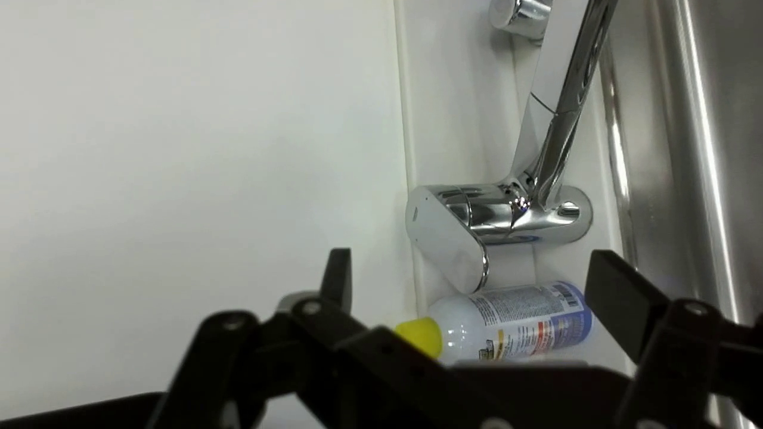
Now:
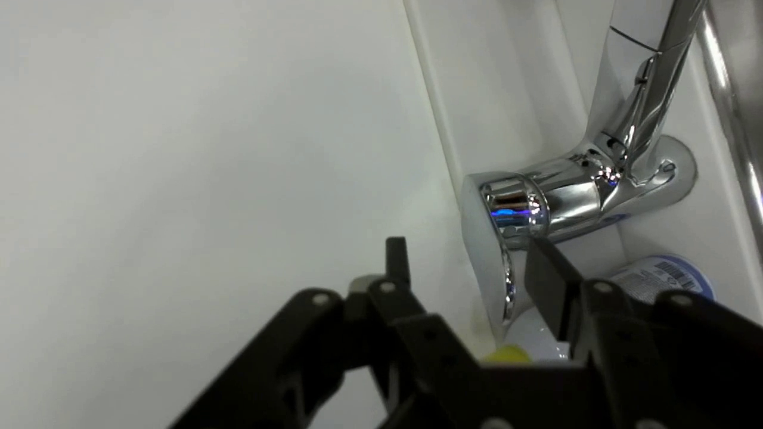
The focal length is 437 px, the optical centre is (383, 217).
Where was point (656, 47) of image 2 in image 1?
[554, 110]
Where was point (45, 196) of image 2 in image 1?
[95, 125]
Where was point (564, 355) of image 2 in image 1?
[464, 329]
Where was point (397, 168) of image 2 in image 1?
[367, 170]
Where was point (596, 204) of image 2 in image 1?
[509, 222]
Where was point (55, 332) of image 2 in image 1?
[78, 229]
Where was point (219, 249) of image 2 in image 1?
[216, 198]
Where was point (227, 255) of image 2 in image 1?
[221, 203]
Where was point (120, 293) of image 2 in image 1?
[133, 212]
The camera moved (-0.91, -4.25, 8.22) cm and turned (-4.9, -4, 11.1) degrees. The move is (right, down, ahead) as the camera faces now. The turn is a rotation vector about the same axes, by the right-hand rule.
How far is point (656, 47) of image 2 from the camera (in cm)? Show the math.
Same point in image 1: (554, 110)
Lens distortion: small
Without the rotation = (554, 110) rotated by (4.9, 4, -11.1) degrees = (566, 30)
Shift in x = 566 - 656 = -90 px
Pixels from centre = 566 - 383 = 183 px
Depth = (focal length * move right - pixels from centre * move ahead) / shift = (437 * (-0.91) - 183 * 8.22) / (-90) = (-397.67 - 1504.26) / (-90) = -1901.93 / (-90) = 21.1 cm
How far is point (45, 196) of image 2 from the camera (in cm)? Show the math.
Same point in image 1: (95, 125)
Lens distortion: small
Without the rotation = (95, 125) rotated by (4.9, 4, -11.1) degrees = (117, 144)
Shift in x = 117 - 45 = 72 px
Pixels from centre = 117 - 383 = -266 px
Depth = (focal length * move right - pixels from centre * move ahead) / shift = (437 * (-0.91) - (-266) * 8.22) / 72 = (-397.67 - (-2186.52)) / 72 = 1788.85 / 72 = 24.8 cm
